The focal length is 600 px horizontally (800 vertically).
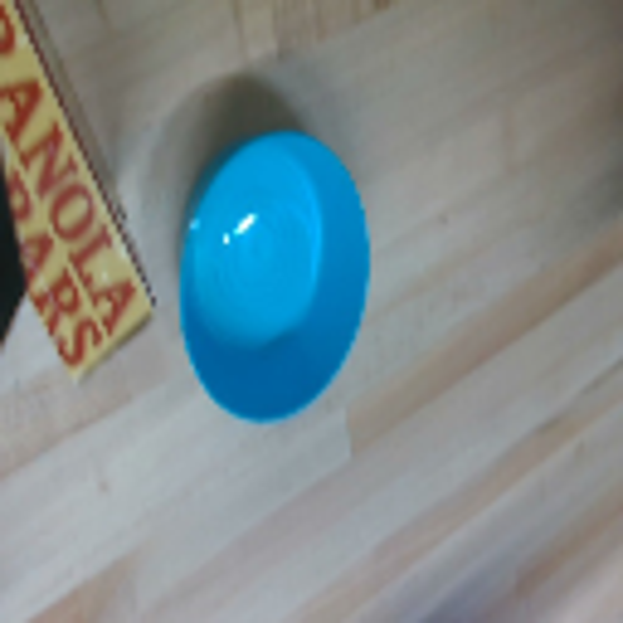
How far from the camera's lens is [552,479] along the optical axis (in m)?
0.56

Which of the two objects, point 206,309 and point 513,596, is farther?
point 513,596

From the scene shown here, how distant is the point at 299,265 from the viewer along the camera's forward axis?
38.8cm

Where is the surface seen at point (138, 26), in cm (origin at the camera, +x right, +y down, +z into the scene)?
(-9.1, -11.1, 31.7)

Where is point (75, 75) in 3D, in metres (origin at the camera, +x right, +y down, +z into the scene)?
(-0.121, -0.090, 0.311)

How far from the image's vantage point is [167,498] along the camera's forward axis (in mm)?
397

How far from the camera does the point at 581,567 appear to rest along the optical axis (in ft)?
2.00

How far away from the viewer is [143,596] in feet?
1.34

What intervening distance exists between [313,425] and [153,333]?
129mm

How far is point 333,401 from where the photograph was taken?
0.43 meters

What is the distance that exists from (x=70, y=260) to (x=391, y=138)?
23.8cm

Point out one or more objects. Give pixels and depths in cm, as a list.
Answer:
- blue bowl [274,274]: 38.3 cm

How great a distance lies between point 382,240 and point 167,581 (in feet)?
0.75

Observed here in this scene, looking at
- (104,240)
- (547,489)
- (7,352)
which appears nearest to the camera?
(104,240)

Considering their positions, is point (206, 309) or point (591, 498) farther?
point (591, 498)

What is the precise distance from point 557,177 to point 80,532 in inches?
15.27

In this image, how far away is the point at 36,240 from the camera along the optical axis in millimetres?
212

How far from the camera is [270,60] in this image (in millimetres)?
351
